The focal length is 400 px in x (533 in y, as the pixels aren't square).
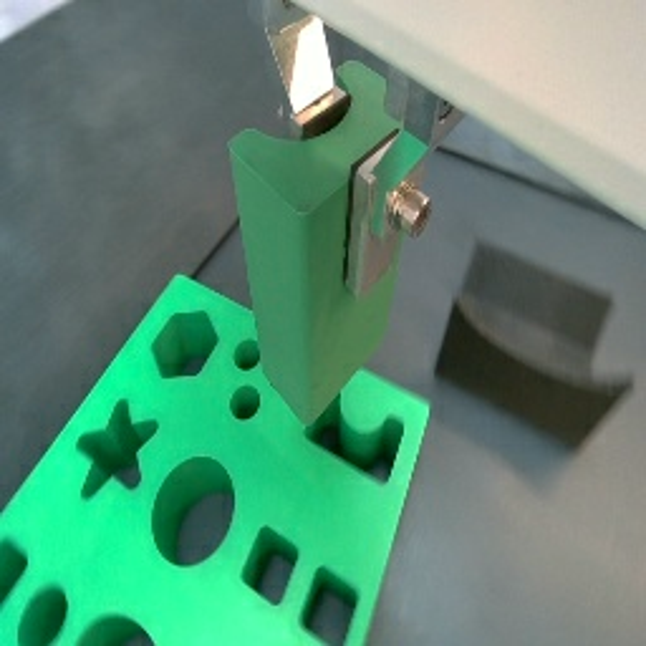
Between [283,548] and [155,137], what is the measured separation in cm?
31.2

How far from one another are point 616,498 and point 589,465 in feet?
0.074

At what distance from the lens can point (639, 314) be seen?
0.368 metres

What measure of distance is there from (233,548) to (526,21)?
236mm

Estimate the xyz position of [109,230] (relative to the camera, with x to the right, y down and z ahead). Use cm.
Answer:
(-18.6, -6.4, 35.4)

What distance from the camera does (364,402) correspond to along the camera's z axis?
279mm

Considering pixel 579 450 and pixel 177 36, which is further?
pixel 177 36

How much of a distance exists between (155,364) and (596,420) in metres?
0.324

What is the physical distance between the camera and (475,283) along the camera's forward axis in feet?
1.244

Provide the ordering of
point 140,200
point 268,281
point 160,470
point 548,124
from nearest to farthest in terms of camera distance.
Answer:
point 548,124
point 268,281
point 160,470
point 140,200

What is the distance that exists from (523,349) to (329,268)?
28.0 centimetres

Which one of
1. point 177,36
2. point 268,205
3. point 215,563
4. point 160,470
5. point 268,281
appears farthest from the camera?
point 177,36

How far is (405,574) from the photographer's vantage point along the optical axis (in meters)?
0.272

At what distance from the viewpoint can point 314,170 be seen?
0.124 metres

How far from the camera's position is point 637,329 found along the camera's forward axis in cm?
36.0

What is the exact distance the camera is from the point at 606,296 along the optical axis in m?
0.334

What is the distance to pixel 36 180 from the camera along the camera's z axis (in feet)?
1.066

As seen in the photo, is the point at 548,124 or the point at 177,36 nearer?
the point at 548,124

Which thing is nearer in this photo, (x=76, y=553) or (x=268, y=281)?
(x=268, y=281)

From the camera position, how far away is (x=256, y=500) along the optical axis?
0.819ft

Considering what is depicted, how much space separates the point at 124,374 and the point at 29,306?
0.096 metres

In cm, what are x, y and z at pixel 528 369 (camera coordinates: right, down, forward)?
(15.5, 2.4, 28.5)

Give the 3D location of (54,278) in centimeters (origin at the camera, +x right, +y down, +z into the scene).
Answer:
(-21.7, -2.9, 32.6)
